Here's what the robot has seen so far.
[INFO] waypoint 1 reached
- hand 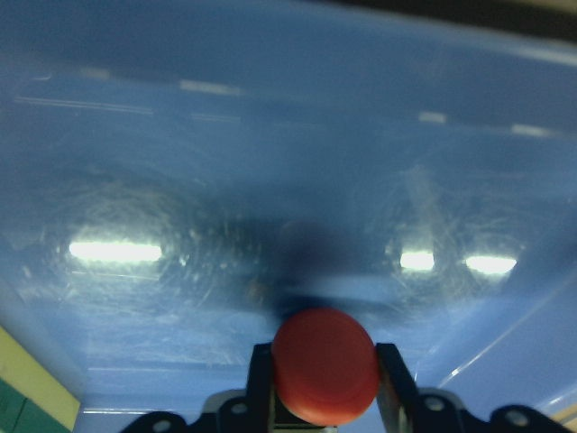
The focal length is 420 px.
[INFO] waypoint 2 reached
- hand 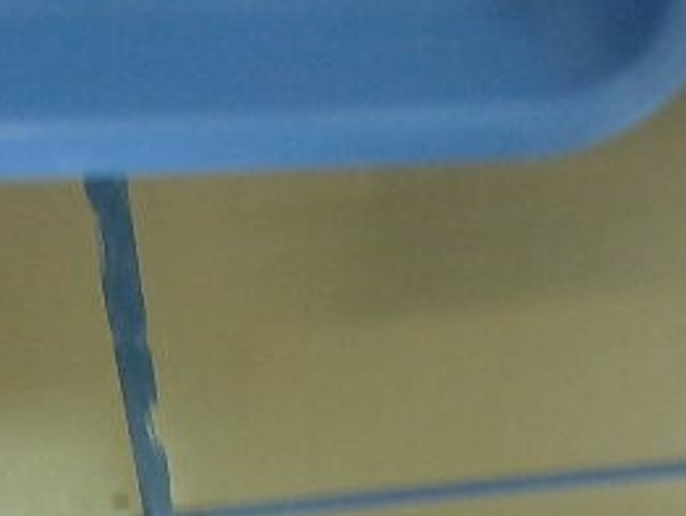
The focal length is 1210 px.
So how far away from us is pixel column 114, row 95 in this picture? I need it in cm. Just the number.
24.0
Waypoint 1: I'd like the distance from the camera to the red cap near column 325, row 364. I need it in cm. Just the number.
13.5
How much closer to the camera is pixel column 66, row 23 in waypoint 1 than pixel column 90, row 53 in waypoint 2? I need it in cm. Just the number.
16.9
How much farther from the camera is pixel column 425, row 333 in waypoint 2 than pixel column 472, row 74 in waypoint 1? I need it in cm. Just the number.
27.4
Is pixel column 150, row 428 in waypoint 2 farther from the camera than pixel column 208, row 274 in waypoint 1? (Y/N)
Y
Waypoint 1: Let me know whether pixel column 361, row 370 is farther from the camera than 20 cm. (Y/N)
N
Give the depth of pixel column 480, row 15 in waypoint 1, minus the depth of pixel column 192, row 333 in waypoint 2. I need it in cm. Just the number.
-26.8
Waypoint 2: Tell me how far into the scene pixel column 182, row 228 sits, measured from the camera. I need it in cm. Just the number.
32.0
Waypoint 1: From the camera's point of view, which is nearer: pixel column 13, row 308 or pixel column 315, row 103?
pixel column 315, row 103
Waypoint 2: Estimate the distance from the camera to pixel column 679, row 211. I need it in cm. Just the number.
33.9
